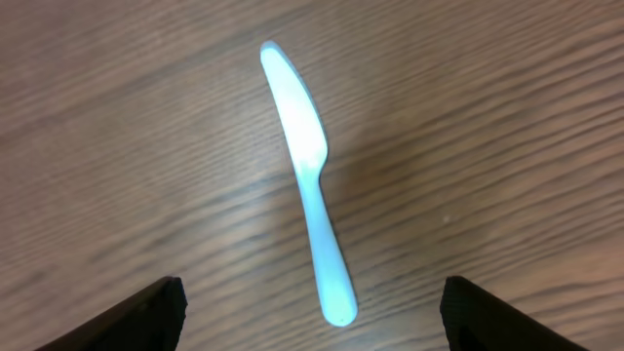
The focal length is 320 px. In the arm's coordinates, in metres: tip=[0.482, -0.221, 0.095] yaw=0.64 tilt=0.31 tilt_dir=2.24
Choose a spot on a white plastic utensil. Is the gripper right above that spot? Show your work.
White plastic utensil: pixel (306, 141)
Where the gripper would land: (311, 212)
Offset right in the picture ≈ -0.003 m
Offset up in the picture ≈ 0.043 m
Picture right, in the arm's axes = (cos(yaw), sin(yaw)) = (cos(0.64), sin(0.64)) = (0.802, 0.597)
Picture up, in the arm's axes = (-sin(yaw), cos(yaw)) = (-0.597, 0.802)
Move = offset right * picture right + offset up * picture up = -0.003 * (0.802, 0.597) + 0.043 * (-0.597, 0.802) = (-0.028, 0.033) m
Target = tip + move = (0.482, -0.221) + (-0.028, 0.033) = (0.454, -0.188) m
Distance to move = sqrt((-0.028)^2 + 0.033^2) = 0.043 m
Lined up (within 0.02 m)? 0.043 >= 0.02, so no
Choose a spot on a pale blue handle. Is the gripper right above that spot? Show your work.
Pale blue handle: pixel (336, 295)
Where the gripper would land: (311, 212)
Offset right in the picture ≈ 0.016 m
Offset up in the picture ≈ -0.051 m
Picture right, in the arm's axes = (cos(yaw), sin(yaw)) = (cos(0.64), sin(0.64)) = (0.802, 0.597)
Picture up, in the arm's axes = (-sin(yaw), cos(yaw)) = (-0.597, 0.802)
Move = offset right * picture right + offset up * picture up = 0.016 * (0.802, 0.597) + (-0.051) * (-0.597, 0.802) = (0.043, -0.031) m
Target = tip + move = (0.482, -0.221) + (0.043, -0.031) = (0.525, -0.252) m
Distance to move = sqrt(0.043^2 + (-0.031)^2) = 0.053 m
Lined up (within 0.02 m)? 0.053 >= 0.02, so no
